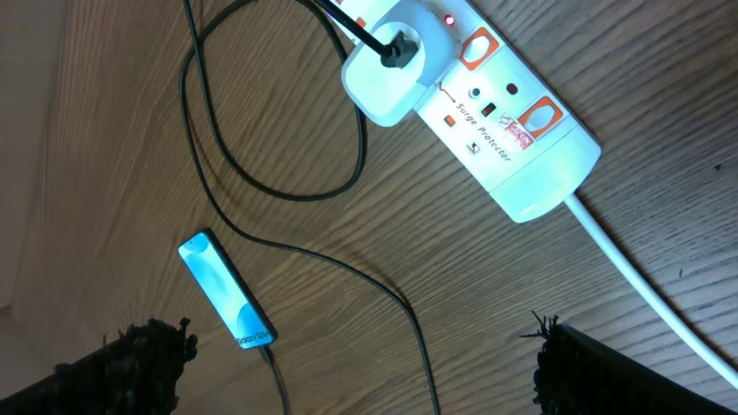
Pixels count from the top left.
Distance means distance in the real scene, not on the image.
the spot at (x=520, y=128) to the spot at (x=504, y=50) dist: 4.6 cm
the spot at (x=388, y=276) to the spot at (x=562, y=155) dist: 18.2 cm
the spot at (x=279, y=166) to the spot at (x=577, y=353) dist: 30.8 cm
farthest of the spot at (x=504, y=50) and the spot at (x=279, y=166): the spot at (x=279, y=166)
the spot at (x=520, y=128) distance from lens: 21.9 cm
farther of the spot at (x=388, y=276) and the spot at (x=562, y=155): the spot at (x=388, y=276)
the spot at (x=577, y=353) vs the spot at (x=683, y=347) farther: the spot at (x=683, y=347)
